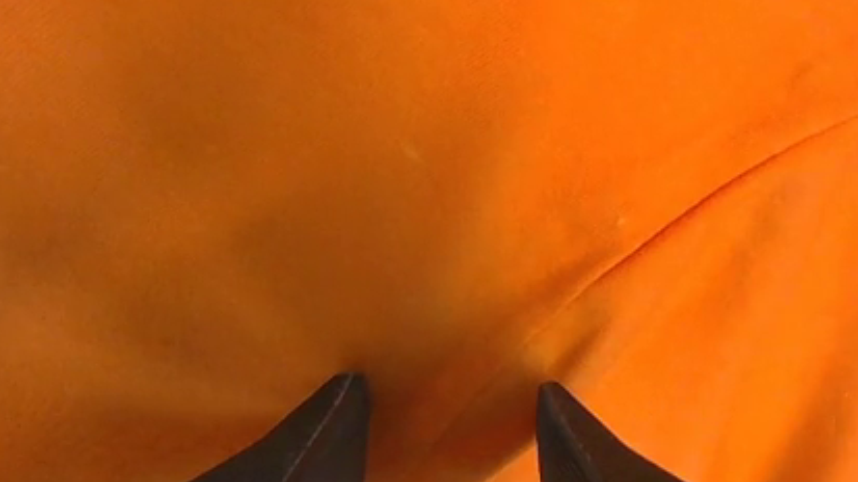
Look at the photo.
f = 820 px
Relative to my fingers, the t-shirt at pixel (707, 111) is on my right.
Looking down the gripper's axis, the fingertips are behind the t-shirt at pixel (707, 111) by 0.9 inches.
